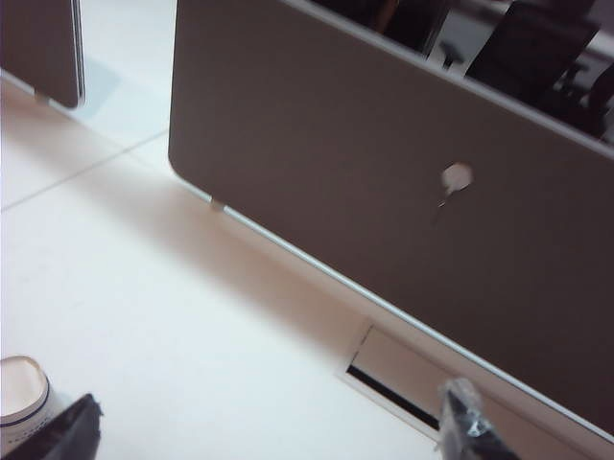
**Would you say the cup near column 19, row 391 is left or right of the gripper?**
left

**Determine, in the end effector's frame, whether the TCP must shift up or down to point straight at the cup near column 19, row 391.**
down

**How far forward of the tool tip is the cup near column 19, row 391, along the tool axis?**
about 16.6 cm

